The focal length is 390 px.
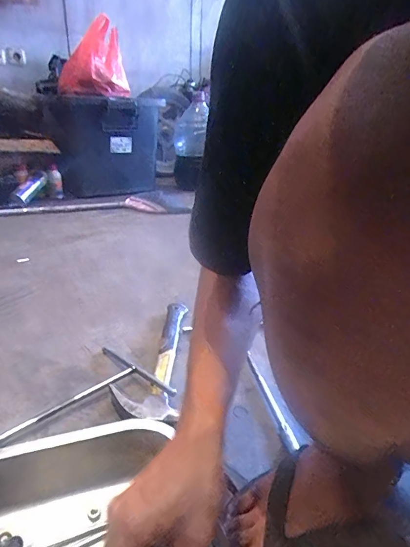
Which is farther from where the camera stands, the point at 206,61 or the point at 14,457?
the point at 206,61

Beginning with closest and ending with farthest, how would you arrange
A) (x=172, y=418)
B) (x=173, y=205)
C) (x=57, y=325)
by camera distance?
(x=172, y=418)
(x=57, y=325)
(x=173, y=205)

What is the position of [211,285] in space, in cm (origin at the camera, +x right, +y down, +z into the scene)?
(0.7, 1.3, 41.2)

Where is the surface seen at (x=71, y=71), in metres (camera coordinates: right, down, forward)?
(-0.564, -0.855, 1.632)

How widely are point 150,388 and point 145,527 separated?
29.9 cm

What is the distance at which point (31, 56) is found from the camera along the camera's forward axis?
6.405ft

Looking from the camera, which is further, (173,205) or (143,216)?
(173,205)

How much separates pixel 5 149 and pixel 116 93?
666mm

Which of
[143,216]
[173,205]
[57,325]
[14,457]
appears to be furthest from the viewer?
[173,205]

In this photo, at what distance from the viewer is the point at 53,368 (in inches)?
24.57

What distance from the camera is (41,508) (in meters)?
0.395

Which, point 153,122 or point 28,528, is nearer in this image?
point 28,528

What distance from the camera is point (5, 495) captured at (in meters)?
0.385

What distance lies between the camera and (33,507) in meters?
0.394

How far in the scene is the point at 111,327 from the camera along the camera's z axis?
0.739 meters

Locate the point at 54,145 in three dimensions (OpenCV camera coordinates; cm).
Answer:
(-78.9, -67.1, 201.8)

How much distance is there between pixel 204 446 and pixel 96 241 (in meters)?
1.088

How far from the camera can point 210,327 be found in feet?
1.229

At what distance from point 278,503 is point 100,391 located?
294 millimetres

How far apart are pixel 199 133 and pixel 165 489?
6.790 feet

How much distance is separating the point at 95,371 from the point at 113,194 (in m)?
1.424

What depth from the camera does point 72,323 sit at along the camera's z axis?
0.755 m

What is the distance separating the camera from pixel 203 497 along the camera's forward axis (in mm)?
273
